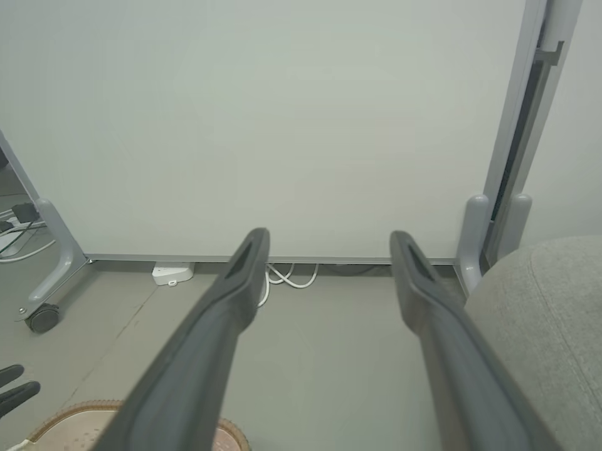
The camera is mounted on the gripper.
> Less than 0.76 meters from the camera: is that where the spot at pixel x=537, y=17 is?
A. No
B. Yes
B. Yes
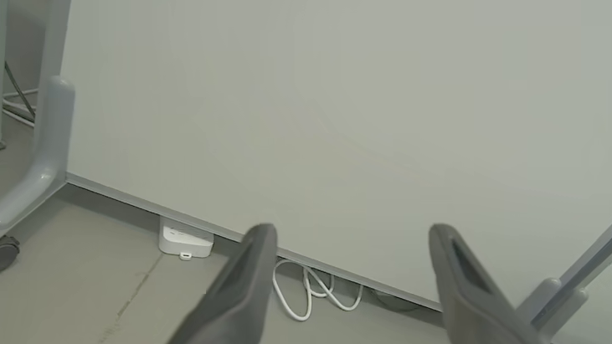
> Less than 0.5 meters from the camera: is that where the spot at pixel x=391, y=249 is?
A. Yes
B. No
B. No
